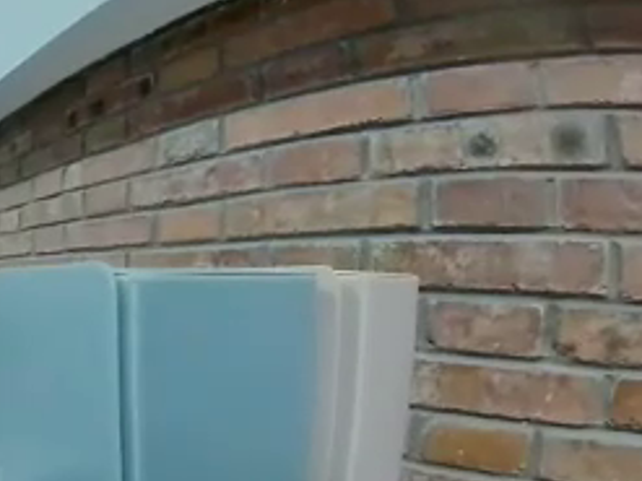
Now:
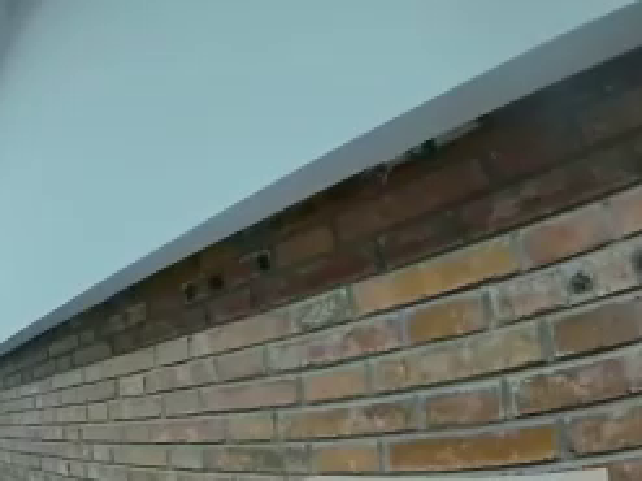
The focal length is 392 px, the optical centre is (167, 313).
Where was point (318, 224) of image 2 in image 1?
[205, 48]
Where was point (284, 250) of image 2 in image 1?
[167, 75]
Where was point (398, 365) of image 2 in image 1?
[255, 209]
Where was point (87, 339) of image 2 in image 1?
out of view
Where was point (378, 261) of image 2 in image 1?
[256, 90]
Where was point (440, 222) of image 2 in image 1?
[332, 53]
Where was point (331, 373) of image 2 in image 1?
[187, 212]
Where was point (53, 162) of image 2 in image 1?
out of view
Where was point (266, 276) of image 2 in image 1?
[144, 102]
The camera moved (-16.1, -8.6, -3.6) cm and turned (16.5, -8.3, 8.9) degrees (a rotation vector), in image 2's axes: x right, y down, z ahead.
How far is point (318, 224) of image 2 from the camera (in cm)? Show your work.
Same point in image 1: (205, 48)
Lens distortion: too large to triangulate
Depth by eye ≈ 60.9 cm
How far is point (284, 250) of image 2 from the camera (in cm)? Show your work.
Same point in image 1: (167, 75)
Lens distortion: too large to triangulate
Depth by eye ≈ 65.9 cm
